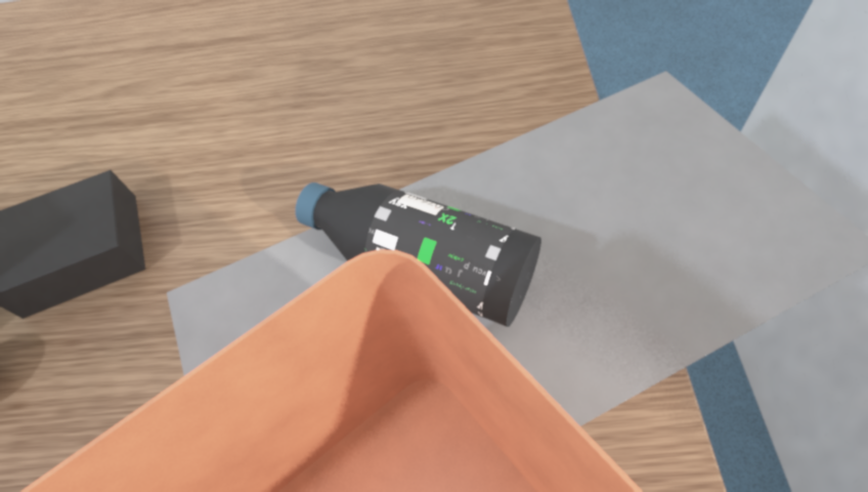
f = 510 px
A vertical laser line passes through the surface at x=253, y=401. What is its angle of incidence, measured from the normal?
About 90 deg.
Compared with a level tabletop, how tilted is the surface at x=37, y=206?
About 0 deg.
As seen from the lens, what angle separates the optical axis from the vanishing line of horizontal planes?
About 57 deg.
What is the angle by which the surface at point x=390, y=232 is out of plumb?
About 63 deg.
